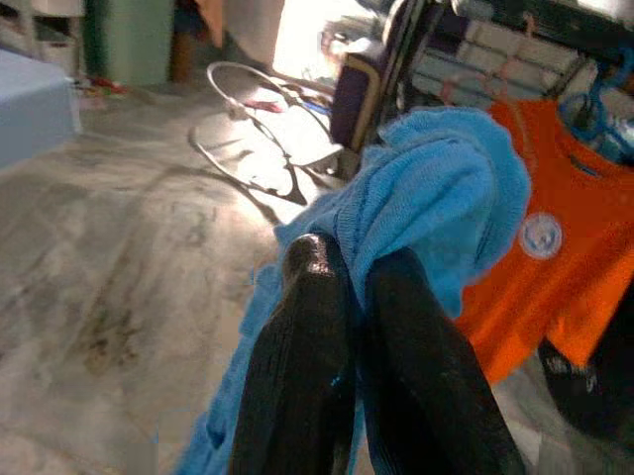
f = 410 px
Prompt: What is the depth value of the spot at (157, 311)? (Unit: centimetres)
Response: 96.3cm.

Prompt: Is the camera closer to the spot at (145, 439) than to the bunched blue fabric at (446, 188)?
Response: no

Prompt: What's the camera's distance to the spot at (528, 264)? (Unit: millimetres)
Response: The depth is 705mm.

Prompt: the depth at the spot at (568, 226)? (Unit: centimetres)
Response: Somewhere near 66.5cm.

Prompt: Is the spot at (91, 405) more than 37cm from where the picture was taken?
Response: yes

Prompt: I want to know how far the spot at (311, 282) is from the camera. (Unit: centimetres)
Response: About 7.2cm.

